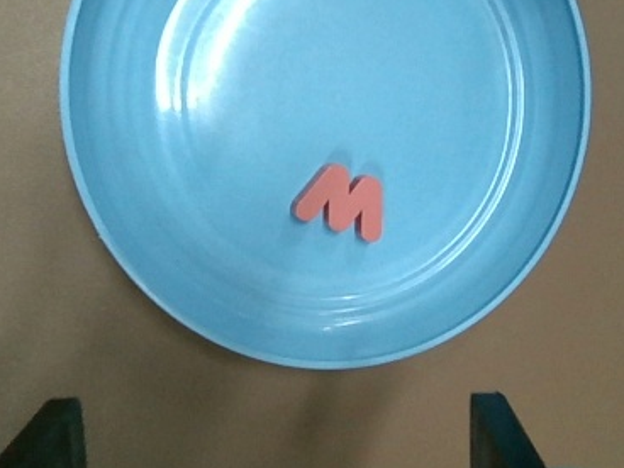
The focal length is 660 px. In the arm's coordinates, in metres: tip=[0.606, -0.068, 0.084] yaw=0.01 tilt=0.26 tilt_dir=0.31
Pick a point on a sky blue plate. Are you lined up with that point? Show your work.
Sky blue plate: at (116, 95)
Going straight down, the gripper lands at: (241, 328)
Offset right in the picture ~ -0.041 m
Offset up in the picture ~ 0.082 m
Picture right, in the arm's axes = (cos(yaw), sin(yaw)) = (cos(0.01), sin(0.01)) = (1.000, 0.010)
Picture up, in the arm's axes = (-sin(yaw), cos(yaw)) = (-0.010, 1.000)
Move = offset right * picture right + offset up * picture up = -0.041 * (1.000, 0.010) + 0.082 * (-0.010, 1.000) = (-0.042, 0.082) m
Goal = tip + move = (0.606, -0.068) + (-0.042, 0.082) = (0.564, 0.014) m
Length of the move = sqrt((-0.042)**2 + 0.082**2) = 0.092 m
Lined up (within 0.02 m)? 0.092 >= 0.02, so no
